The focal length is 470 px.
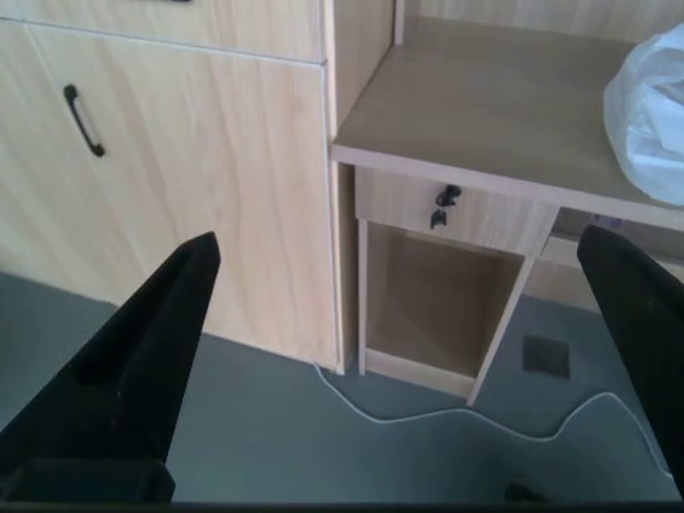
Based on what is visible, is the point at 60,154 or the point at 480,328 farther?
the point at 480,328

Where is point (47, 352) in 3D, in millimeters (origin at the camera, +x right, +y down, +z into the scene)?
(-705, 232, 1123)

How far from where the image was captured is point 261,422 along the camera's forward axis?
1.020 meters

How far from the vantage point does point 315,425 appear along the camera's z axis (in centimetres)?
101.2

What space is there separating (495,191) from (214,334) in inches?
29.17

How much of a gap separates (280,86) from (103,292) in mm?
786

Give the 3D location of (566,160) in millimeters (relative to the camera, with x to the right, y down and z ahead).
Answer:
(286, -122, 592)

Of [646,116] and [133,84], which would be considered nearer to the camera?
[646,116]

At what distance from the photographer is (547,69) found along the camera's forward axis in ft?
2.414

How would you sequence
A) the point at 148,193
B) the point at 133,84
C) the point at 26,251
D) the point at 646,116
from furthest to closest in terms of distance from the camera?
the point at 26,251
the point at 148,193
the point at 133,84
the point at 646,116

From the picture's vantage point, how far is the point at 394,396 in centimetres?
104.8

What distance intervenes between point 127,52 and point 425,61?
438mm

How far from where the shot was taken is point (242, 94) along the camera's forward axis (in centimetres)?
60.2

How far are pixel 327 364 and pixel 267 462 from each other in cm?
23.6

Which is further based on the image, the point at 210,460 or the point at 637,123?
the point at 210,460

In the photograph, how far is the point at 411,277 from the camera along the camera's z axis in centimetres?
112.8

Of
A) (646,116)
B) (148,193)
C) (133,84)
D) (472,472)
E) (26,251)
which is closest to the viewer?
(646,116)

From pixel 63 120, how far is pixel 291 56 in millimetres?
419

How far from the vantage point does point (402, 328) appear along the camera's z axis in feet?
3.424

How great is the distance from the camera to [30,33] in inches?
25.05

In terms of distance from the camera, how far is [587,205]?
56.0 centimetres

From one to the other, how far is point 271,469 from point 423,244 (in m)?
0.632

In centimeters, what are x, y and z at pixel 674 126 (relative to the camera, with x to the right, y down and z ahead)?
(35.5, -13.9, 49.2)
